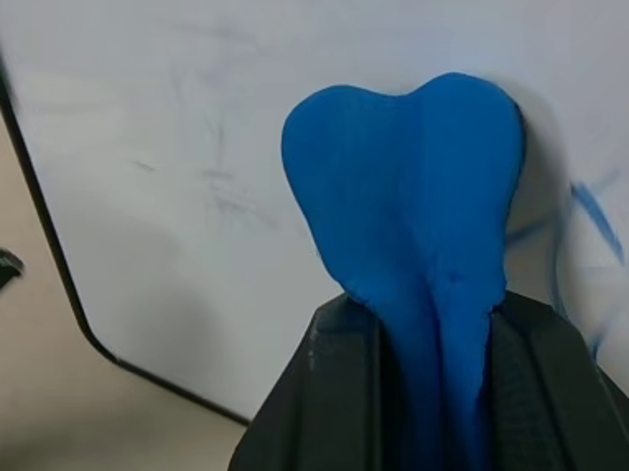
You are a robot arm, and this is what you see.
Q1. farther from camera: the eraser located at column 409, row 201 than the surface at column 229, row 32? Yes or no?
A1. No.

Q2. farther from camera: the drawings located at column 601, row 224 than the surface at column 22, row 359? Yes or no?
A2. No.

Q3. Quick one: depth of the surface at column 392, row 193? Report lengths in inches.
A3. 3.5 in.

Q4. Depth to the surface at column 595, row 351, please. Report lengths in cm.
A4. 11.4 cm.

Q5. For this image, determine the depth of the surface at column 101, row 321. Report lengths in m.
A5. 0.201 m.

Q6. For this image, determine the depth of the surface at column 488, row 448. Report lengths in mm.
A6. 80 mm.

